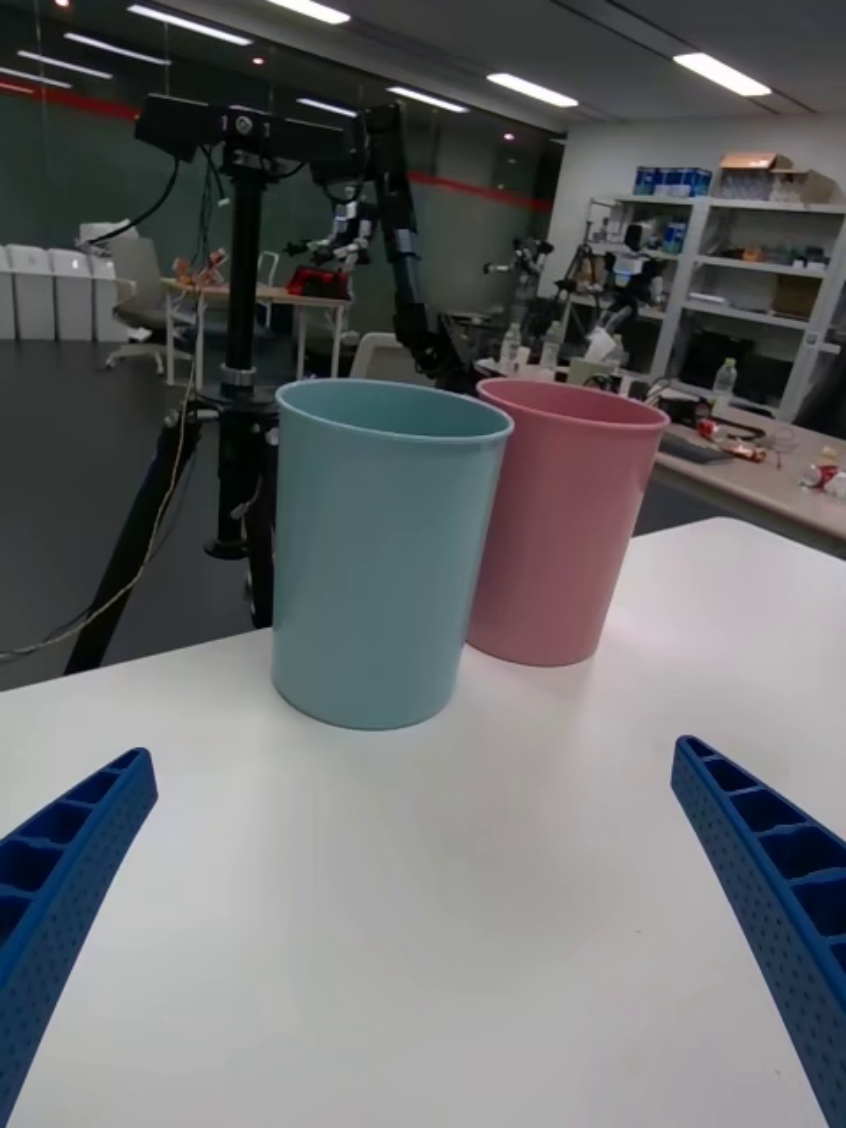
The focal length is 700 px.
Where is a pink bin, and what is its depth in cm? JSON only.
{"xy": [571, 490], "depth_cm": 54.1}
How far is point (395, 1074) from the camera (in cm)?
29.5
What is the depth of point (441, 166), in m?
7.23
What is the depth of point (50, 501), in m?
2.97
